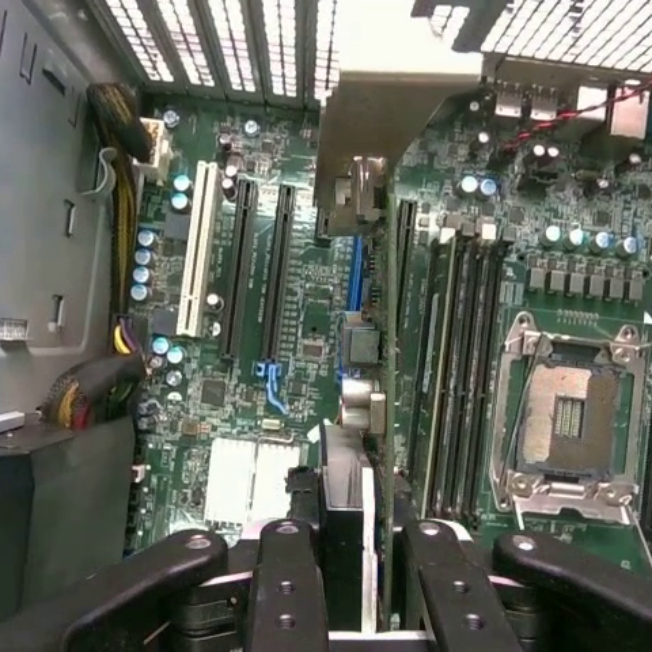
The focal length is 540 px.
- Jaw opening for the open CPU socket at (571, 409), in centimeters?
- 7.7cm.
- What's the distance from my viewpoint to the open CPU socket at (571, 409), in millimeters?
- 273mm.
